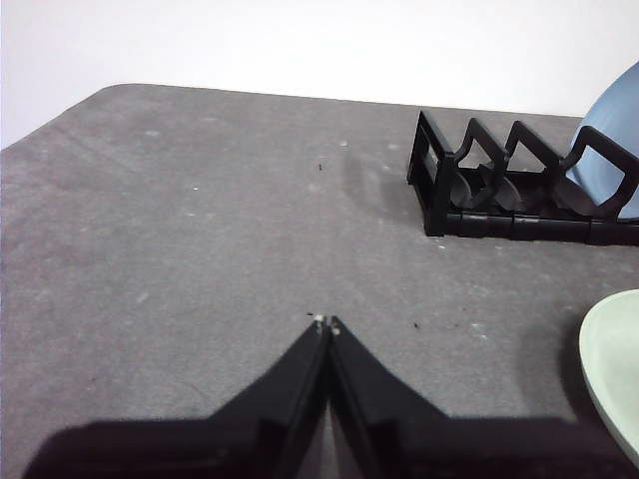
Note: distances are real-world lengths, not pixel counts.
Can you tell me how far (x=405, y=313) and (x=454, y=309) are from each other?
0.04 metres

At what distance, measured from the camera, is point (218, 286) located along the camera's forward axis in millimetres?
323

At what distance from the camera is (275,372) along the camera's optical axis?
9.5cm

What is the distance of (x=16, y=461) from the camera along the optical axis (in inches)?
8.26

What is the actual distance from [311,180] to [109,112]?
0.32 meters

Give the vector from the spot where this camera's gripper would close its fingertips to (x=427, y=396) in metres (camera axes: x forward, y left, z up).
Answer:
(0.127, -0.058, -0.063)

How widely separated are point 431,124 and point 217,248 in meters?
0.23

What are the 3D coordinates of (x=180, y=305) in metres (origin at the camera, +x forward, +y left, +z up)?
(0.304, 0.098, -0.044)

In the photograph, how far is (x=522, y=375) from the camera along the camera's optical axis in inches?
10.99

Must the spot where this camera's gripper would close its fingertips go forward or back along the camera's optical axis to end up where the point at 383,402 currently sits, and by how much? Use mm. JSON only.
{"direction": "back", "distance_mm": 50}

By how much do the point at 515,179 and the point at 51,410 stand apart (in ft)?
1.50

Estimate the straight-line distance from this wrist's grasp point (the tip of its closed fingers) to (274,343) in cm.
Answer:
15.8

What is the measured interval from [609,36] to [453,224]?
0.52 metres

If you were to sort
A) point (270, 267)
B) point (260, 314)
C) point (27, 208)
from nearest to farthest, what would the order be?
point (260, 314), point (270, 267), point (27, 208)

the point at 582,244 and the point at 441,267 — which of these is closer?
the point at 441,267

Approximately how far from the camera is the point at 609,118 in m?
0.47

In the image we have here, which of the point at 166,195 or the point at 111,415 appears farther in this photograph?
the point at 166,195

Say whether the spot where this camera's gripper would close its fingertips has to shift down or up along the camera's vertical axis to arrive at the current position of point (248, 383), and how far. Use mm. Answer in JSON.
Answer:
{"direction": "down", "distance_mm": 54}

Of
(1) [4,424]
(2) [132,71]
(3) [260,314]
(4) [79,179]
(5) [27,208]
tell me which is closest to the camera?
(1) [4,424]

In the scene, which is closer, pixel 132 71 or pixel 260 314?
pixel 260 314

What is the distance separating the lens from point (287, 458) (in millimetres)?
72

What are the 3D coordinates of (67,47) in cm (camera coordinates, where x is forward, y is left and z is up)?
(70.3, 40.1, 29.9)

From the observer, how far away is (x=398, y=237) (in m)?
0.40

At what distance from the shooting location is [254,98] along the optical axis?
715 mm

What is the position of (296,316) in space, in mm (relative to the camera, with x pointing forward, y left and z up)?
(304, 21, -52)

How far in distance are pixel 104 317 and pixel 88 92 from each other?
58.9cm

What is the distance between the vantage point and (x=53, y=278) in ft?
1.04
